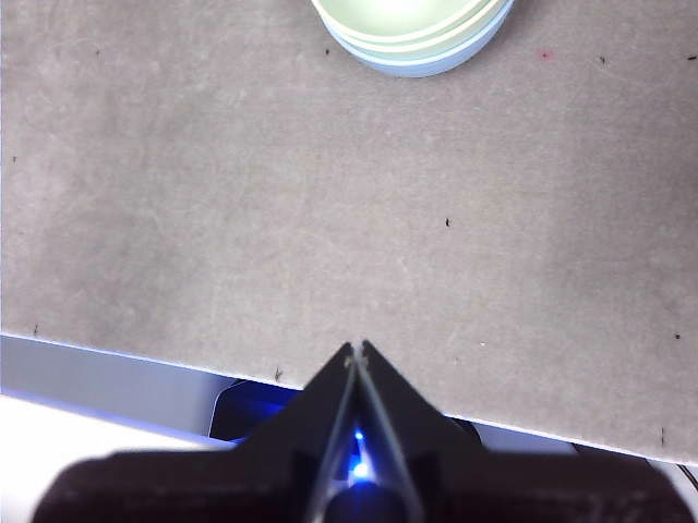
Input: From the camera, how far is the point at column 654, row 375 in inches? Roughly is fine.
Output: 12
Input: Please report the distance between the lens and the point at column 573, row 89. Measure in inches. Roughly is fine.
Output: 13
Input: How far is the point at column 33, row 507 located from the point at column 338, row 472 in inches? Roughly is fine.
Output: 17
